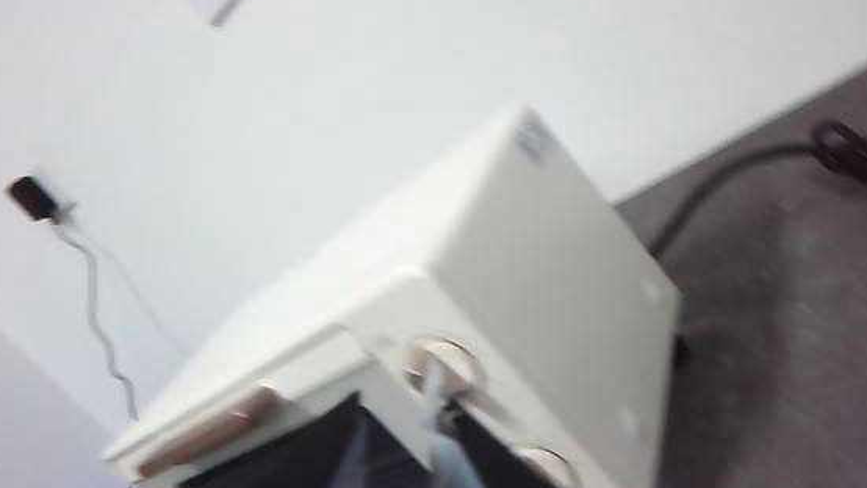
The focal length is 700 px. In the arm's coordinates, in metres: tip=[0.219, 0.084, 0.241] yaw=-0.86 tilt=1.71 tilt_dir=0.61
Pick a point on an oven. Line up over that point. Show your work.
Oven: at (515, 307)
Where the gripper would land: below the picture
Gap right in the picture ≈ 0.026 m
Gap up in the picture ≈ 0.218 m
Picture right, in the arm's axes = (cos(yaw), sin(yaw)) = (cos(-0.86), sin(-0.86)) = (0.652, -0.758)
Picture up, in the arm's axes = (-sin(yaw), cos(yaw)) = (0.758, 0.652)
Move = gap right × picture right + gap up × picture up = 0.026 × (0.652, -0.758) + 0.218 × (0.758, 0.652) = (0.182, 0.122) m
Goal = tip + move = (0.219, 0.084) + (0.182, 0.122) = (0.401, 0.206) m
Length of the move = √(0.182² + 0.122²) = 0.219 m
Lined up before the move (within 0.02 m)? 0.219 ≥ 0.02, so no
